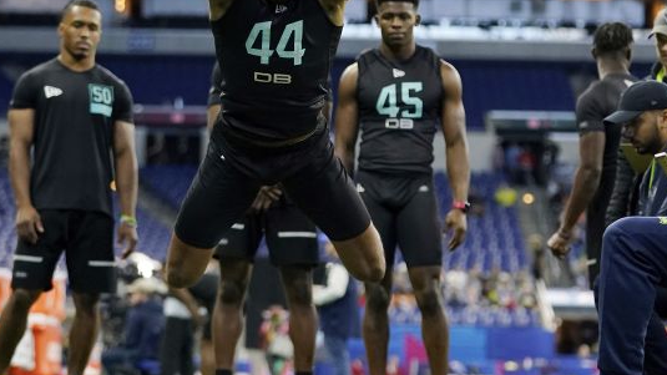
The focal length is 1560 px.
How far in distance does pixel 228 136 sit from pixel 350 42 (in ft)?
113

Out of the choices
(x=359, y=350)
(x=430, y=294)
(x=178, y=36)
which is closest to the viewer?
(x=430, y=294)

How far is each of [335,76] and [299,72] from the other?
34216 millimetres

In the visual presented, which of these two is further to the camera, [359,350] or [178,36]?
[178,36]

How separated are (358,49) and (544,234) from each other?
8.23m

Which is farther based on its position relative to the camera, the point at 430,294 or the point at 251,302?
the point at 251,302

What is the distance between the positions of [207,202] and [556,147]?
3199 cm

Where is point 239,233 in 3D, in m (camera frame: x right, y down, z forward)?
(-0.56, 0.27, 9.32)

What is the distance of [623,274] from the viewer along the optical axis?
19.2 ft

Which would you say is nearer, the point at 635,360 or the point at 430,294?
the point at 635,360

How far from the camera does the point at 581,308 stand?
24817 mm

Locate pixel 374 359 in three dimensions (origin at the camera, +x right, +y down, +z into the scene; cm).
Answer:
(24, 101, 930)

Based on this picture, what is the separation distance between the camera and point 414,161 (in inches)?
363

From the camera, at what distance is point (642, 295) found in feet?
19.2

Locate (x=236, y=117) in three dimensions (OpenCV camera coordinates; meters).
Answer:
(-0.45, -0.32, 7.16)

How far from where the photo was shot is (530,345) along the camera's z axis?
69.1 ft

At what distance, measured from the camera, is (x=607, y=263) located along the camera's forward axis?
5.92 meters

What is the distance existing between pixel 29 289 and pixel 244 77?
8.36 ft

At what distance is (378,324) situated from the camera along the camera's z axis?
9.24 meters

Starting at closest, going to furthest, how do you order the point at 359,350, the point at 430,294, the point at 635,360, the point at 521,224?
1. the point at 635,360
2. the point at 430,294
3. the point at 359,350
4. the point at 521,224

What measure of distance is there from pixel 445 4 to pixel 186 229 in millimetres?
36921

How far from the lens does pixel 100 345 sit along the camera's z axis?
18779 millimetres

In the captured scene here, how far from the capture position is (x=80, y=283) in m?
9.04
